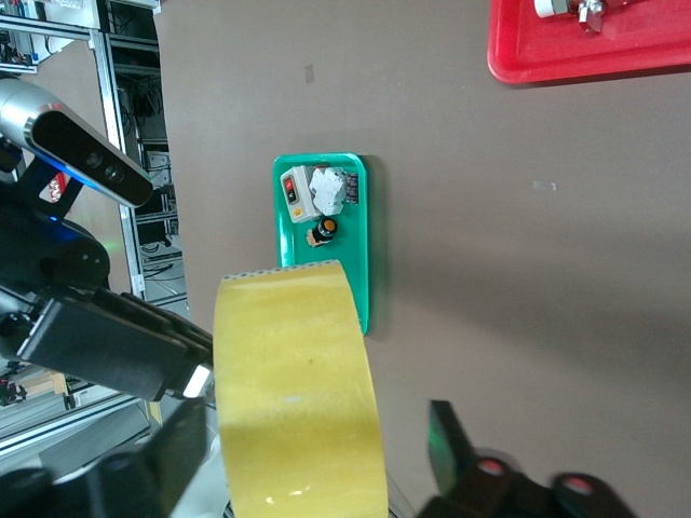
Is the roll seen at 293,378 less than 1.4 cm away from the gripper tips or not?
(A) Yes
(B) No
B
